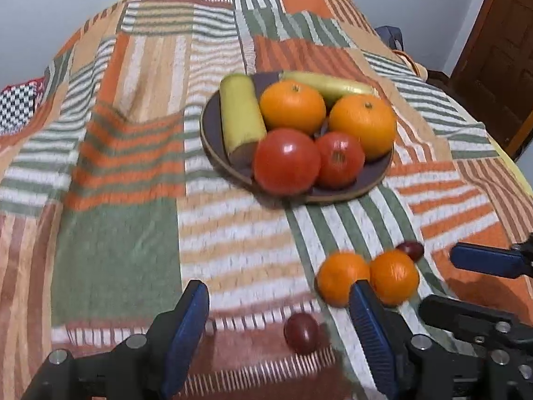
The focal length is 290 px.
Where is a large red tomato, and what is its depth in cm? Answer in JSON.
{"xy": [286, 159], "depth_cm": 19.2}
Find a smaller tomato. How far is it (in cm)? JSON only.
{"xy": [343, 156], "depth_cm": 21.5}
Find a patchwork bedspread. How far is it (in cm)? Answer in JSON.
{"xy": [79, 230], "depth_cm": 18.6}
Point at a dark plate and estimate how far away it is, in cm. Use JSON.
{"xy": [371, 175], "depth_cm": 24.7}
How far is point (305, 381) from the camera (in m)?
0.143
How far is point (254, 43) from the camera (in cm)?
37.3
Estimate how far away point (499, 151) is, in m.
0.351
